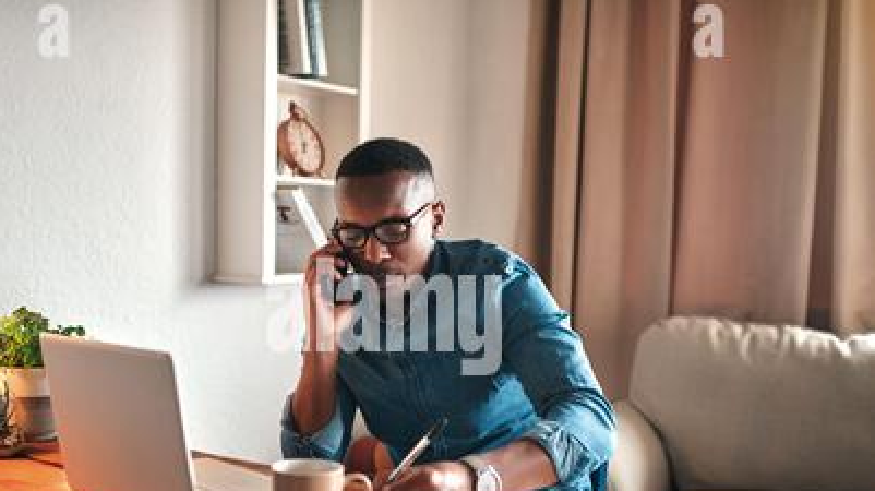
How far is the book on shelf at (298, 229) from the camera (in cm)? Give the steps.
Endpoints: (298, 186), (297, 272)
Real size: about 22.8 cm
Apparent size = sqrt((298 - 297)^2 + (272 - 186)^2) = 86 px
Focal length: about 950 px
Distance = focal length * real size / apparent size = 950 * 22.8 / 86 = 251.9 cm
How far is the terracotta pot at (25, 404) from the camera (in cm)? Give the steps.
Endpoints: (22, 367), (40, 441)
Real size: about 13.0 cm
Apparent size = sqrt((40 - 22)^2 + (441 - 367)^2) = 76 px
Distance = focal length * real size / apparent size = 950 * 13.0 / 76 = 162.5 cm
